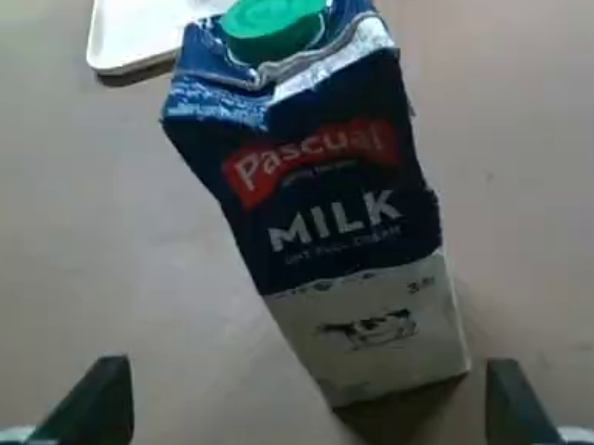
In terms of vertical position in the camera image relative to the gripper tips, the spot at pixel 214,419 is further down.
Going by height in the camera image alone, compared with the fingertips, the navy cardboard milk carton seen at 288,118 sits higher.
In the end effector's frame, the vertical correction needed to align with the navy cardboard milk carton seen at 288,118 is 6.3cm up.
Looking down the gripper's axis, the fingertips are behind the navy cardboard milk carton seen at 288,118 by 1.5cm.
